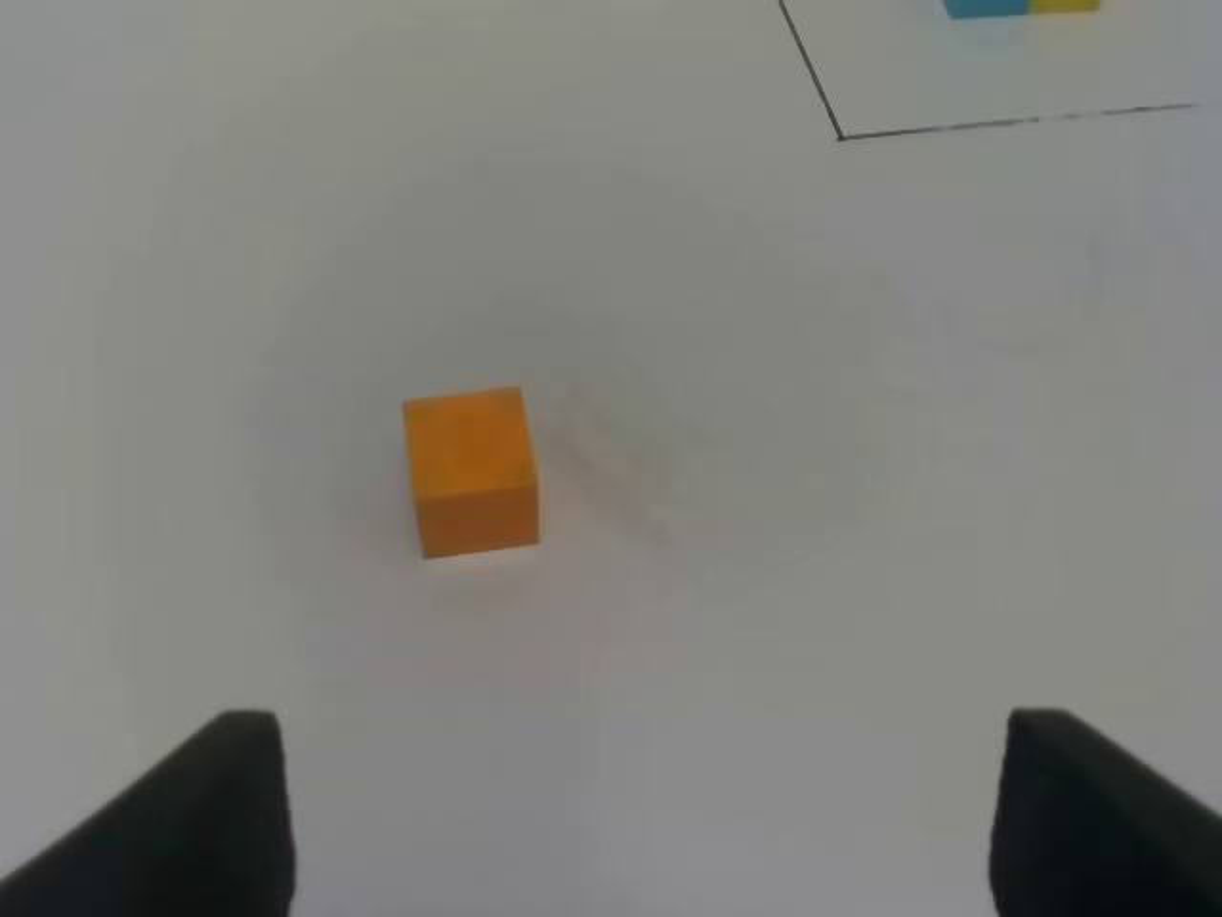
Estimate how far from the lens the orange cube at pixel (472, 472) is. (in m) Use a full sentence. The orange cube at pixel (472, 472) has a depth from the camera of 0.360 metres.
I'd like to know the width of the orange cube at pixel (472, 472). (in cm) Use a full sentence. The width of the orange cube at pixel (472, 472) is 3.8 centimetres.
